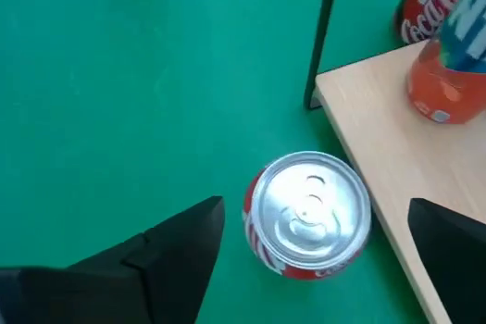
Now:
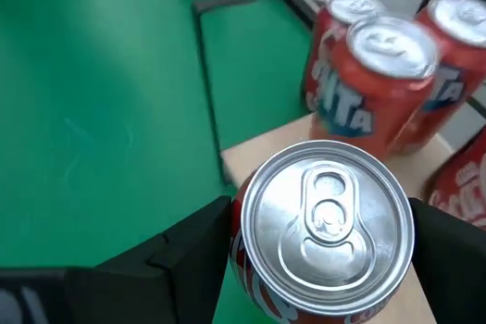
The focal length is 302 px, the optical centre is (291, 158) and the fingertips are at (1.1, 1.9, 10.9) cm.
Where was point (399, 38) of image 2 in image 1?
out of view
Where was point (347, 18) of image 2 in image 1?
out of view
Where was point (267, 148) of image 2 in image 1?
[361, 78]
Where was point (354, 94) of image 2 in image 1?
out of view
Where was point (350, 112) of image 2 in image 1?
out of view
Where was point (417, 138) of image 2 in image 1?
out of view
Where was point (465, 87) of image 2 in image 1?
out of view
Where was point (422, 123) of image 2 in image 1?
out of view
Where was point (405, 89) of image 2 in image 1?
out of view
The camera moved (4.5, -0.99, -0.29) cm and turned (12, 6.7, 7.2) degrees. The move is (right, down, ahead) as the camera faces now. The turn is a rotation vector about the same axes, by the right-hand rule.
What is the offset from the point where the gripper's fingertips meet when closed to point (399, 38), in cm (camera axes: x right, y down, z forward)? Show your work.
Match in image 1: out of view, so can't triangulate
Depth by eye ≈ 17.5 cm
Right of the camera = (x - centre x) × depth / focal length = (399 - 291) × 17.5 / 302 = 6.3 cm
Down from the camera = (y - centre y) × depth / focal length = (38 - 158) × 17.5 / 302 = -7.0 cm
Offset = (right, down, depth) - fingertips = (6.3, -7.0, 17.5) - (1.1, 1.9, 10.9) = (5.2, -8.9, 6.6) cm
If I closed now, would that point be between the fingertips? no
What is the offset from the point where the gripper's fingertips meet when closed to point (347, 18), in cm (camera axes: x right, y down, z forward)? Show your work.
Match in image 1: out of view, so can't triangulate
Depth by eye ≈ 25.7 cm
Right of the camera = (x - centre x) × depth / focal length = (347 - 291) × 25.7 / 302 = 4.8 cm
Down from the camera = (y - centre y) × depth / focal length = (18 - 158) × 25.7 / 302 = -11.9 cm
Offset = (right, down, depth) - fingertips = (4.8, -11.9, 25.7) - (1.1, 1.9, 10.9) = (3.7, -13.8, 14.8) cm
If I closed now, would that point be between the fingertips? no
